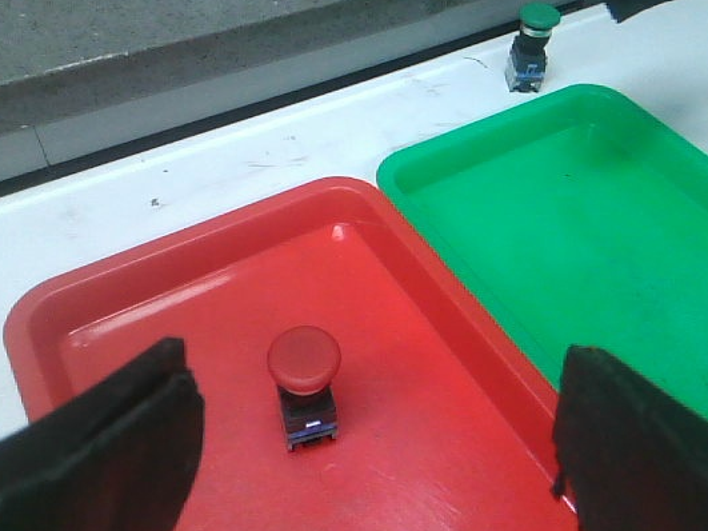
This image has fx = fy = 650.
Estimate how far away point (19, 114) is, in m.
0.457
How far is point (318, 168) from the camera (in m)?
0.545
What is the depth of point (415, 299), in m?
0.448
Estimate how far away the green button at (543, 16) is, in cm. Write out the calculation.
True span ≈ 3.7 cm
Edges: (520, 16), (560, 16)
Apparent span = 560 - 520 = 40 px
Depth = focal length * true span / apparent span = 650 * 3.7 / 40 = 60.1 cm
